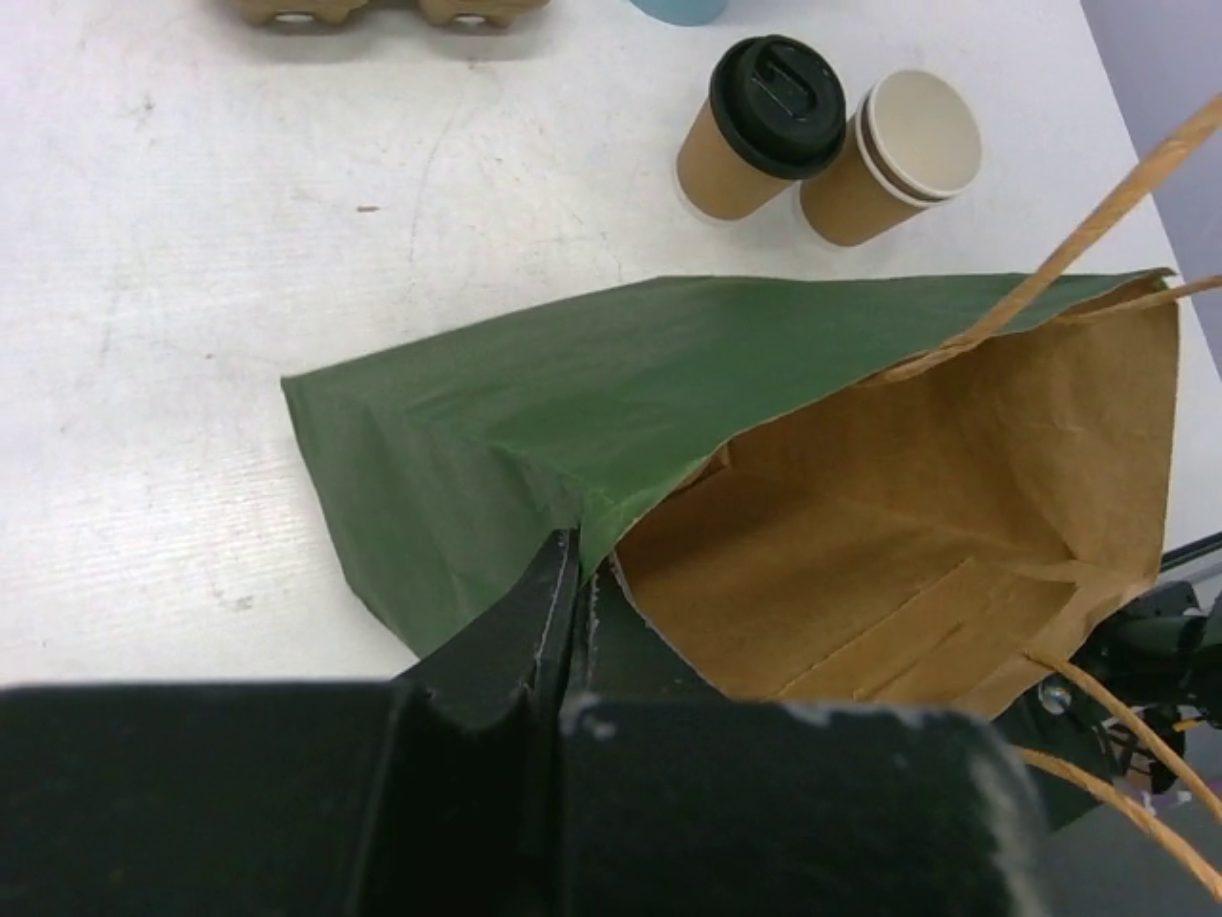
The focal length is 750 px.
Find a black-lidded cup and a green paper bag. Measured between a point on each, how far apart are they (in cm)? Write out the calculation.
Black-lidded cup: pixel (766, 132), depth: about 41.7 cm
Green paper bag: pixel (863, 488), depth: about 32.2 cm
Gap across the image: about 19.7 cm
Depth gap = 41.7 - 32.2 = 9.5 cm
Total distance = sqrt(gap across the image^2 + depth gap^2) = sqrt(19.7^2 + 9.5^2) = 21.9 cm
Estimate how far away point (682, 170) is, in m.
0.495
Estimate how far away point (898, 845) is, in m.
0.029
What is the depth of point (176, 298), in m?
0.391
